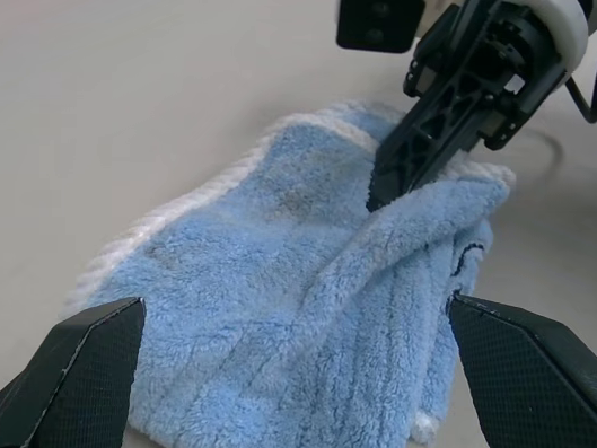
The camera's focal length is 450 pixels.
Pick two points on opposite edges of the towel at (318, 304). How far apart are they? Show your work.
Actual size ≈ 13.2 cm
Edge pixels: (154, 211), (450, 379)
Size in the image = sqrt((450 - 154)^2 + (379 - 211)^2) = 340 px
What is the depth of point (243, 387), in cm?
14.4
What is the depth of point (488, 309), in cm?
8.7
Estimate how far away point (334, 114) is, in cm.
22.4
